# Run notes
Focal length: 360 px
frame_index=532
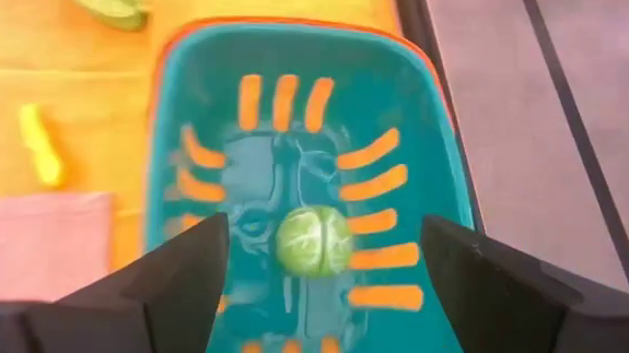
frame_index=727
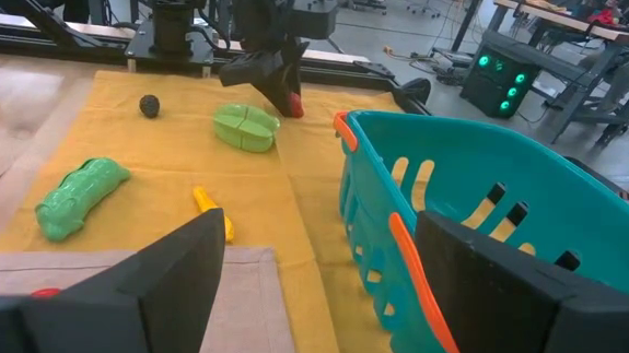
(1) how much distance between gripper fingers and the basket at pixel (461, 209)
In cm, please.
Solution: 27.6 cm
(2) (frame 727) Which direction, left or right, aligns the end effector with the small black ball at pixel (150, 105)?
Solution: left
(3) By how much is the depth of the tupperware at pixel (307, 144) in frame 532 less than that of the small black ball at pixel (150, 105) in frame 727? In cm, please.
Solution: 12.3 cm
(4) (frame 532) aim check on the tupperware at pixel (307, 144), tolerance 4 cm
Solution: yes
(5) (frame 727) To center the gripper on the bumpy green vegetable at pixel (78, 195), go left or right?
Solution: left
